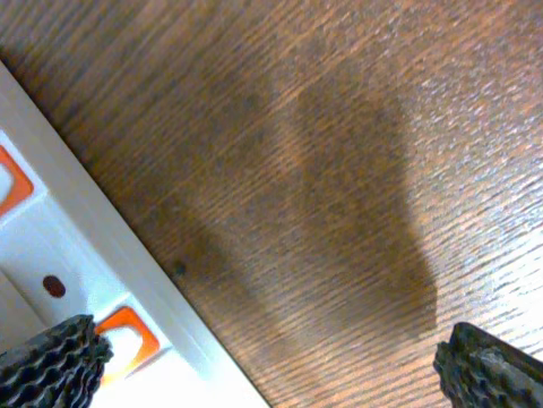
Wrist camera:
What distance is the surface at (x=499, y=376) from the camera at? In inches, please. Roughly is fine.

approximately 3 inches

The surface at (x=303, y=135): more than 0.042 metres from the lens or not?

yes

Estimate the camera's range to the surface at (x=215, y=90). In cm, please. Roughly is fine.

approximately 10 centimetres

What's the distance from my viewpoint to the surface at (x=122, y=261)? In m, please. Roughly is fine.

approximately 0.10 metres

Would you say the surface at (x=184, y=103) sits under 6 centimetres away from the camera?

no

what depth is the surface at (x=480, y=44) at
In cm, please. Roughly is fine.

approximately 8 centimetres

